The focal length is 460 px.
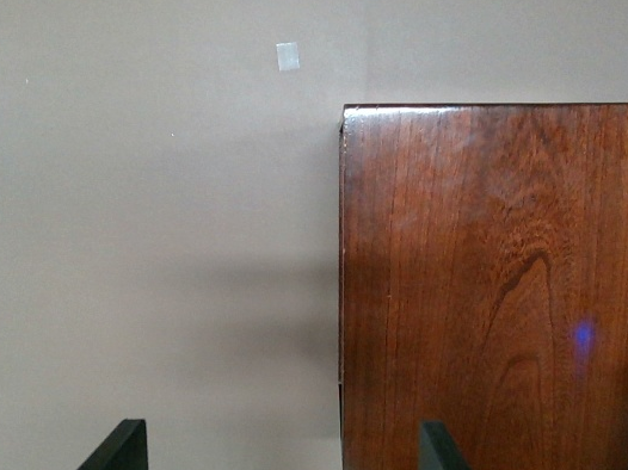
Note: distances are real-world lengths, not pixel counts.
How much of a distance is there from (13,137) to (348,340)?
485 mm

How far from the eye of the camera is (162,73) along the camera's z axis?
0.55m

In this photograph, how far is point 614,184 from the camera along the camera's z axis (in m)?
0.36

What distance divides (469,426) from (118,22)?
1.870ft

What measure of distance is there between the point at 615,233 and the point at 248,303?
40.9 centimetres

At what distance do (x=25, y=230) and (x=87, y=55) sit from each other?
23.3 cm

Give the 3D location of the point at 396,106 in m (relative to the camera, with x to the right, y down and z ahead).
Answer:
(0.062, -0.096, 0.353)

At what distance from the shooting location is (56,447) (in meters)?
0.64

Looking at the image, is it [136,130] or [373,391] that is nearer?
[373,391]

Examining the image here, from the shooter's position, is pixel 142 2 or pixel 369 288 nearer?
pixel 369 288

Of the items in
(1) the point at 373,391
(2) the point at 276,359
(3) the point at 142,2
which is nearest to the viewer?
(1) the point at 373,391

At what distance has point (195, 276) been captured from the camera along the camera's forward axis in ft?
1.95

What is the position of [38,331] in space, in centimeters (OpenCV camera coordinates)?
(-37.0, 12.9, 61.1)

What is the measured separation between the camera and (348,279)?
37.4 cm

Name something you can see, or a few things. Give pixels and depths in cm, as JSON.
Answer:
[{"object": "box", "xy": [500, 288], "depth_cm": 37.3}]

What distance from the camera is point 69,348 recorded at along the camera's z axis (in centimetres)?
61.4

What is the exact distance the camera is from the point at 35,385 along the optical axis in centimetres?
62.5

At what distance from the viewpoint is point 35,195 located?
1.902ft
